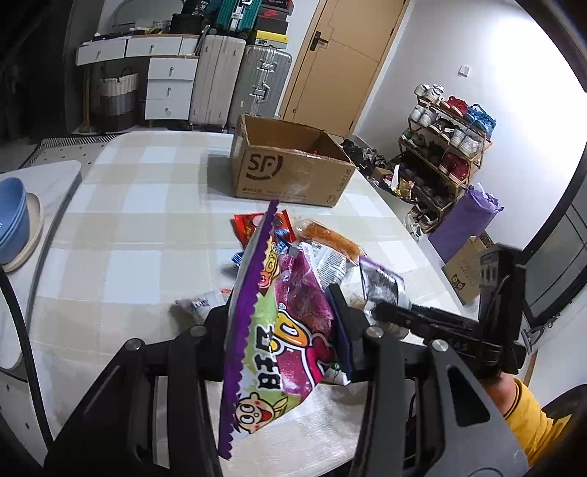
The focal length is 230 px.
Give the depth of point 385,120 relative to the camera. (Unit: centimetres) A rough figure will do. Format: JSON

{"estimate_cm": 245}

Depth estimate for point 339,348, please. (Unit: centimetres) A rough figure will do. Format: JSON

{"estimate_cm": 9}

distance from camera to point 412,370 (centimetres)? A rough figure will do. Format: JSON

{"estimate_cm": 7}

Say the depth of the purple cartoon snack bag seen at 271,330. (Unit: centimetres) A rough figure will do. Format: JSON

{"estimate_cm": 8}

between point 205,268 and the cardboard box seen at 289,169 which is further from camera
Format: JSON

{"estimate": "cardboard box seen at 289,169"}

